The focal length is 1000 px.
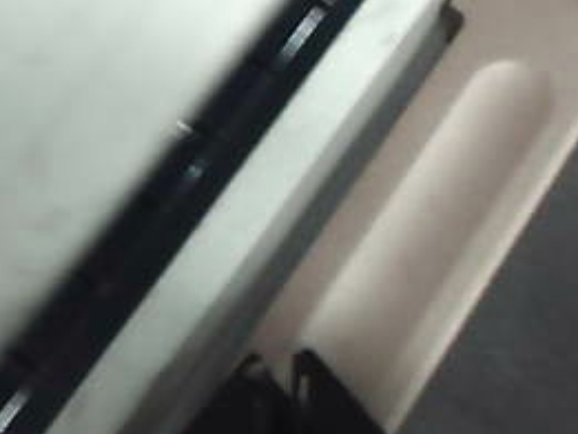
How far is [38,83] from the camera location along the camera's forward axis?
0.438ft

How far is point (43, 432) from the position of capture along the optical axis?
0.416ft

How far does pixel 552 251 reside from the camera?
329 millimetres

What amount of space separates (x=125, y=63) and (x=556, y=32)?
0.185 ft

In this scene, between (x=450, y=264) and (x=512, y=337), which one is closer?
(x=450, y=264)

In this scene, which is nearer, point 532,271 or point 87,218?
point 87,218

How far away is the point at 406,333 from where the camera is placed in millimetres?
118

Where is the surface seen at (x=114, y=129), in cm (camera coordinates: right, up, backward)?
(-2.3, 1.1, -13.0)

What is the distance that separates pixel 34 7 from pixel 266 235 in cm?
4.8

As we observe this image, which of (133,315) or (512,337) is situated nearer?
(133,315)

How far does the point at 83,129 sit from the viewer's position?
0.131m

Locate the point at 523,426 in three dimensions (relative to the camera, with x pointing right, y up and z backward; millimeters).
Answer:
(71, -63, -312)

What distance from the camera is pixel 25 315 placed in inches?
4.91

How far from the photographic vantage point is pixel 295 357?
0.116m

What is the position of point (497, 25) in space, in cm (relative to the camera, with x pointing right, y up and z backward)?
(2.7, 2.5, -12.8)

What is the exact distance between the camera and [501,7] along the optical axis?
0.423ft

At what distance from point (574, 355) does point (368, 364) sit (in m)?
0.216

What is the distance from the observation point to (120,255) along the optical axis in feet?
0.430

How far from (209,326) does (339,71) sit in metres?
0.035

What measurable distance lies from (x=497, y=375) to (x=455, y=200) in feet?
0.679

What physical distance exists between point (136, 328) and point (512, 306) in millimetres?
225
